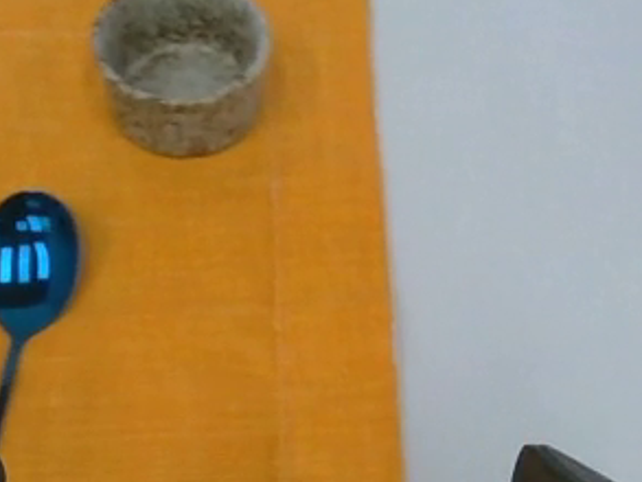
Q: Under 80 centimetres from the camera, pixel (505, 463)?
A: Yes.
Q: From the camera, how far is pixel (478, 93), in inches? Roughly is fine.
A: The camera is 16 inches from pixel (478, 93).
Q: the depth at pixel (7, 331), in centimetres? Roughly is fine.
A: The camera is 32 centimetres from pixel (7, 331).
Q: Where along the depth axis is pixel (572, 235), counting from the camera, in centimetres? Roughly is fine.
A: Depth: 37 centimetres.
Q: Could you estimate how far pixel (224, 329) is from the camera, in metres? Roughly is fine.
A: It's roughly 0.33 metres from the lens.
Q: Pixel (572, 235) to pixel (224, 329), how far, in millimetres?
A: I get 152 millimetres.
